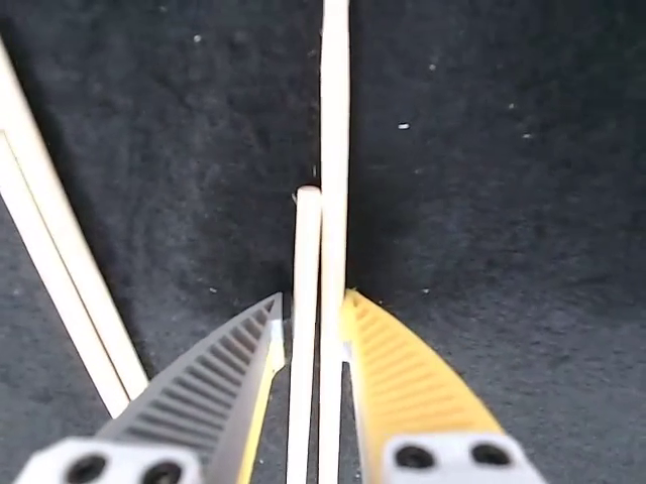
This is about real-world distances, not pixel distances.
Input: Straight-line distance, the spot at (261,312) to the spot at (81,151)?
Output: about 5.6 centimeters
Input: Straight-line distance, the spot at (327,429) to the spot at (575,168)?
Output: about 9.8 centimeters
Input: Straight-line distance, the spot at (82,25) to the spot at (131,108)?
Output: about 1.8 centimeters
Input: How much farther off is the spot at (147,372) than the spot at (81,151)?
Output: about 2.7 centimeters
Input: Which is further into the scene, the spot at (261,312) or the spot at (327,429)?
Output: the spot at (327,429)
